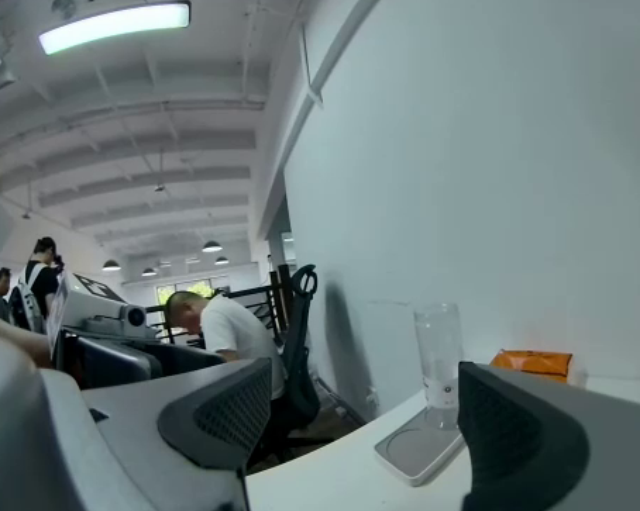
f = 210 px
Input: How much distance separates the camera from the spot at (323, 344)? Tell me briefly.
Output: Looking through the camera, the spot at (323, 344) is about 170.4 cm away.
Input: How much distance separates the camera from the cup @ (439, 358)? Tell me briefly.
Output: Looking through the camera, the cup @ (439, 358) is about 24.8 cm away.
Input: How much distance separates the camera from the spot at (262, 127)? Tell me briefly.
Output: Looking through the camera, the spot at (262, 127) is about 273.4 cm away.
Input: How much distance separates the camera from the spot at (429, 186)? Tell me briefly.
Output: Looking through the camera, the spot at (429, 186) is about 50.5 cm away.
